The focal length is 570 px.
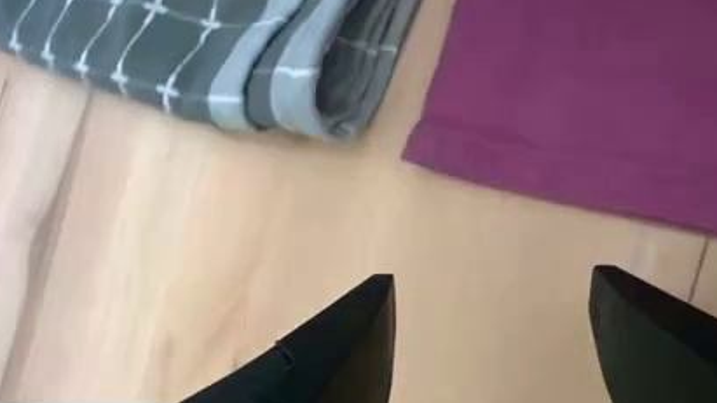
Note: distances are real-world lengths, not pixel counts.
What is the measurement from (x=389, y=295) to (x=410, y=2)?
131 mm

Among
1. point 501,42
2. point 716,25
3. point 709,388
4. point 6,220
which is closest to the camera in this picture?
point 709,388

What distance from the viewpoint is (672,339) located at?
6.9 centimetres

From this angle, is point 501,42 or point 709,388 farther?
point 501,42

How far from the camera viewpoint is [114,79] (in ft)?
0.84

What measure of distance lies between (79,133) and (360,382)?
0.26 meters

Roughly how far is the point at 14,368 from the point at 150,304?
0.09 metres

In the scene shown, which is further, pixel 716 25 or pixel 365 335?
pixel 716 25

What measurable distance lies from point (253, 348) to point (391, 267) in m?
0.06

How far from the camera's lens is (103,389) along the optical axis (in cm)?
24.9

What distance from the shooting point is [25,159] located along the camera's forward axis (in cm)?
31.4

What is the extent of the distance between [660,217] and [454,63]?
8.3 cm

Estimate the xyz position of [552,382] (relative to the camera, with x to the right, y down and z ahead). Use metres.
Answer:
(0.054, 0.051, 0.151)

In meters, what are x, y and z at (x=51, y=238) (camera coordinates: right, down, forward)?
(-0.143, 0.017, 0.288)

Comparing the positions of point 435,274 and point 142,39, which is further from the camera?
point 142,39

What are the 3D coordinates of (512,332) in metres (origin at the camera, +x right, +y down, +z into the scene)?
(0.045, 0.038, 0.160)

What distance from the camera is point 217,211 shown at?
0.23 m

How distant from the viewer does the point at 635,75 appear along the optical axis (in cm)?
15.3

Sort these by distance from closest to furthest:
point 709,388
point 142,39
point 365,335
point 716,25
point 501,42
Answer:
1. point 709,388
2. point 365,335
3. point 716,25
4. point 501,42
5. point 142,39

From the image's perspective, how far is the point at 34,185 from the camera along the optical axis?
0.30 meters

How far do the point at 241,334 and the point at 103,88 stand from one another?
0.440ft

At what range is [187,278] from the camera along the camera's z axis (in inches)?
9.23

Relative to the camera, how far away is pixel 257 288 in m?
0.21
